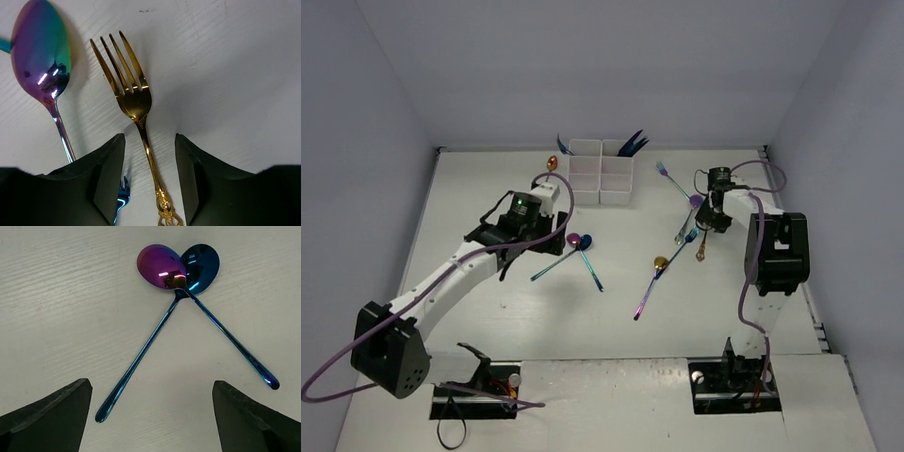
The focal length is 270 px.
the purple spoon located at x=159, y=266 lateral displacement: Right: 0.2 cm.
